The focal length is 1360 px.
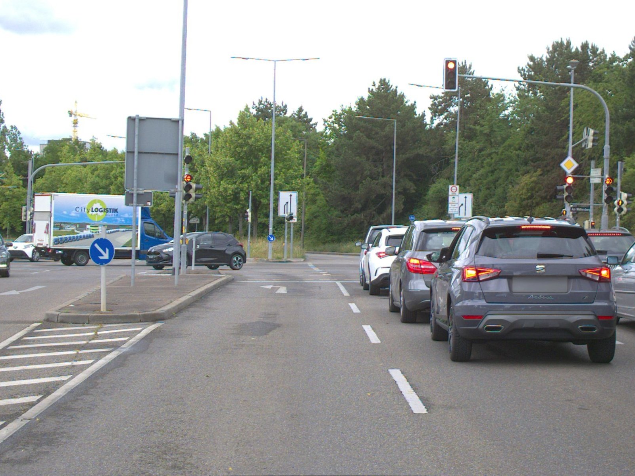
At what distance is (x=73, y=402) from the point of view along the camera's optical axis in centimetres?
1121

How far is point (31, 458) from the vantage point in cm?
864

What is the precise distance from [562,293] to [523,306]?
1.36 ft

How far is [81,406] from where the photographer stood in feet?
36.0

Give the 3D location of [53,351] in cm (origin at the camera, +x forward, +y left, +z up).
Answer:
(1544, 299, -128)

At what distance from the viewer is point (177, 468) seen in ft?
27.2

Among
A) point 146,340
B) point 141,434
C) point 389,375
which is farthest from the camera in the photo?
point 146,340

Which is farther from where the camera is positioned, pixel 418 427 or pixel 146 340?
pixel 146 340

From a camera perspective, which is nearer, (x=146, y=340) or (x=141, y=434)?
(x=141, y=434)

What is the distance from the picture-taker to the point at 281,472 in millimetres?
8237

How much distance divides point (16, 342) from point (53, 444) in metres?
7.49

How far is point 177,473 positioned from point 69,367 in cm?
573

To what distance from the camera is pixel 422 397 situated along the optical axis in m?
11.7

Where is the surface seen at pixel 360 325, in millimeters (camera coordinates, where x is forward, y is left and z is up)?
(20083, -642, -1279)

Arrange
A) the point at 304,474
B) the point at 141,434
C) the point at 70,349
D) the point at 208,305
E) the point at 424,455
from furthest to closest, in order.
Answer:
the point at 208,305
the point at 70,349
the point at 141,434
the point at 424,455
the point at 304,474

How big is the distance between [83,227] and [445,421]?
175 feet

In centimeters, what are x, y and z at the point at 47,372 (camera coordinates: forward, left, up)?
(1338, 266, -131)

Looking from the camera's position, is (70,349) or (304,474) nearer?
(304,474)

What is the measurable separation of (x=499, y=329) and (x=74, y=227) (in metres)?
50.4

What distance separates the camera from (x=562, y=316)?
13646mm

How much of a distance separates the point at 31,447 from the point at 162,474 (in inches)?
51.3

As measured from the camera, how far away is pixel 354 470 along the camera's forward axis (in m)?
8.35

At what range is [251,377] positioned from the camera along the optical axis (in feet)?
42.9
